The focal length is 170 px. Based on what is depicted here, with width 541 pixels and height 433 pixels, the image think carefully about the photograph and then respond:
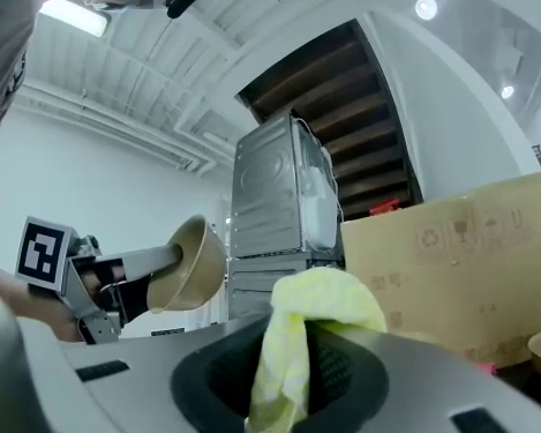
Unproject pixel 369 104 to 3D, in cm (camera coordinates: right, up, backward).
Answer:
(83.9, 98.6, -123.4)

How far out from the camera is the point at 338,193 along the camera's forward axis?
76.33 inches

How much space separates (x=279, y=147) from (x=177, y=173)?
1938 millimetres

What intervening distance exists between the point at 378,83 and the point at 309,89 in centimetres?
61.8

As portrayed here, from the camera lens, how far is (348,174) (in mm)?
1721

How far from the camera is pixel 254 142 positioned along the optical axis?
1054 millimetres

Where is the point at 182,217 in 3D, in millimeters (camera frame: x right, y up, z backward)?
(-1171, -7, -2208)

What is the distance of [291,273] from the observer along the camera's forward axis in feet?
2.23

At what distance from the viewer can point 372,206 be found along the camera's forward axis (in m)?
1.84

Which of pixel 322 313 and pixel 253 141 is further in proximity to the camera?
pixel 253 141

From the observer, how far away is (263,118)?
1708 millimetres

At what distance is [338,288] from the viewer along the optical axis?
0.08 metres

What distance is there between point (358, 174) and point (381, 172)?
25.5 centimetres

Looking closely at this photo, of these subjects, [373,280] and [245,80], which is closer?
[373,280]

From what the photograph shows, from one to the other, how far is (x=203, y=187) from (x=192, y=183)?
19.0 centimetres

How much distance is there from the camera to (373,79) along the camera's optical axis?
110.0 centimetres

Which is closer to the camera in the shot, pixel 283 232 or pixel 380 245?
pixel 380 245
